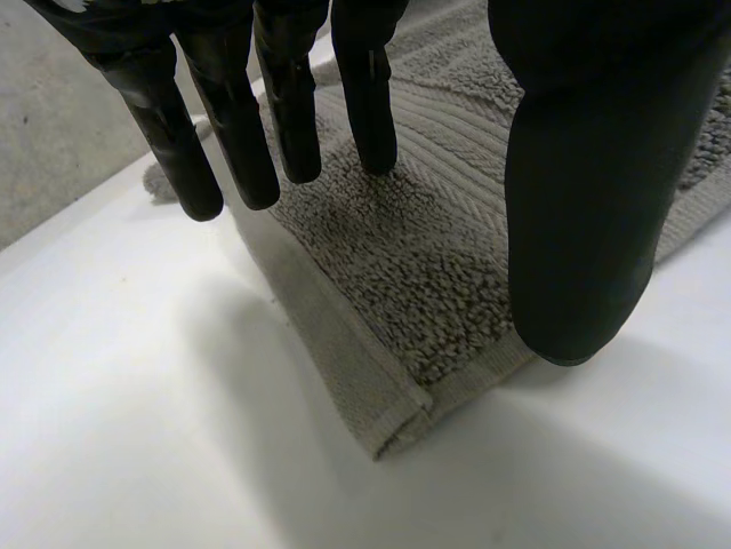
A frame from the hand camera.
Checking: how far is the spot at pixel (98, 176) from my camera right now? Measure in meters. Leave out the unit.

0.572

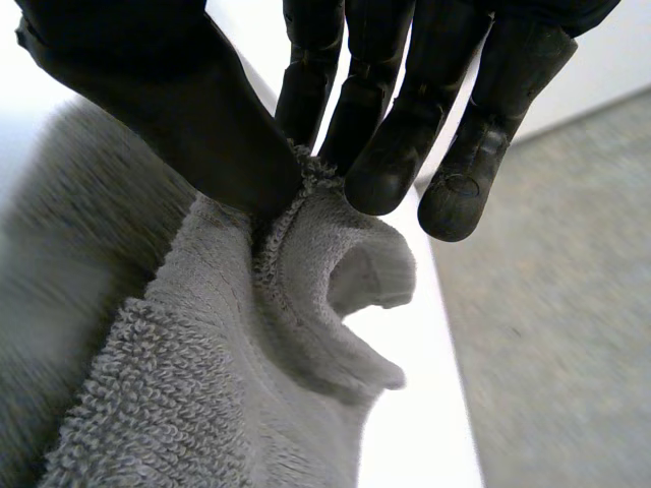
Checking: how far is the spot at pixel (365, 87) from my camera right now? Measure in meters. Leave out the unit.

0.136

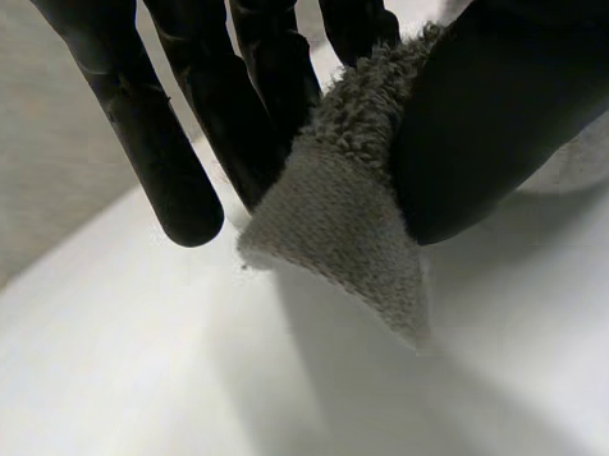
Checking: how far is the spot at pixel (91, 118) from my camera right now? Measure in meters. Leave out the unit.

0.633

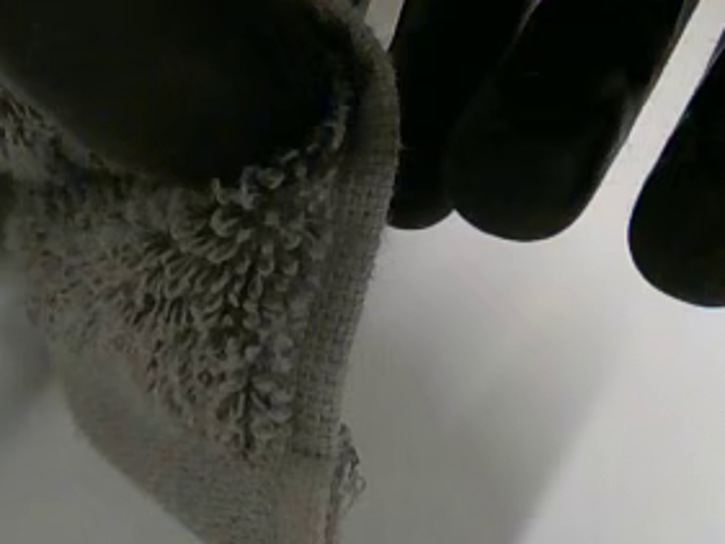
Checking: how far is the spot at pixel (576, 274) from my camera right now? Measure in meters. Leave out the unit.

0.254

